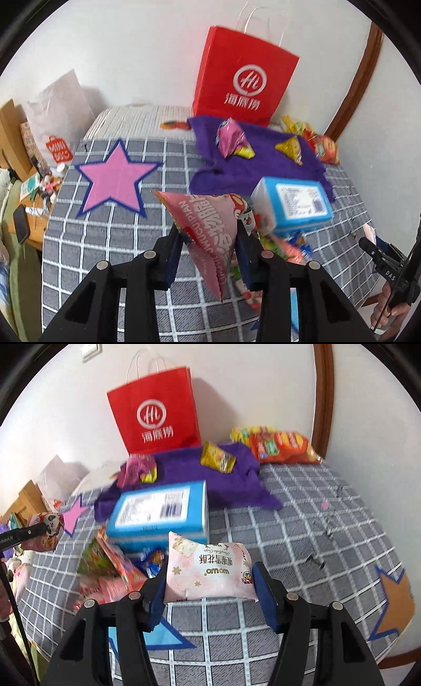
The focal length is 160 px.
1. Tell me the distance from the viewpoint to the pink triangular snack bag at (210, 231). I need it in inches. Roughly is fine. Write numbers in words.
four inches
2. Would you say point (129, 214) or point (151, 104) is farther from the camera?
point (151, 104)
3. Camera-to-point (291, 228) range in inches? Roughly is fine. Write numbers in words.
nine inches
4. what is distance of point (271, 218) to the camera
I need it in inches. Roughly is fine. Write numbers in words.
nine inches
